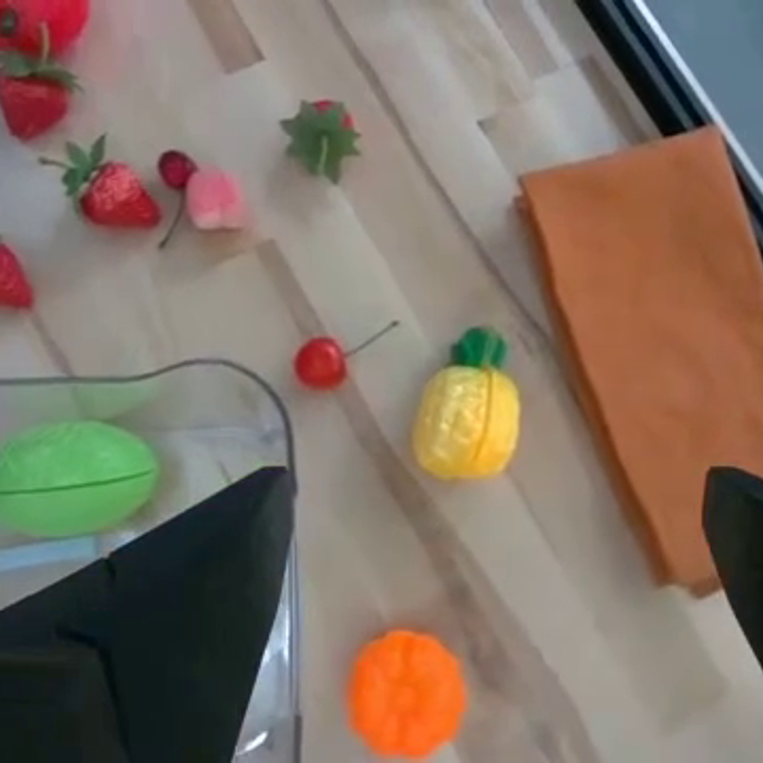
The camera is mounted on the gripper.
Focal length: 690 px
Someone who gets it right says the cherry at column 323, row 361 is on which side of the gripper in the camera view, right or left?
Left
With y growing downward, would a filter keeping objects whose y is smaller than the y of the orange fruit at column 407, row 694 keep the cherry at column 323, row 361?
Yes
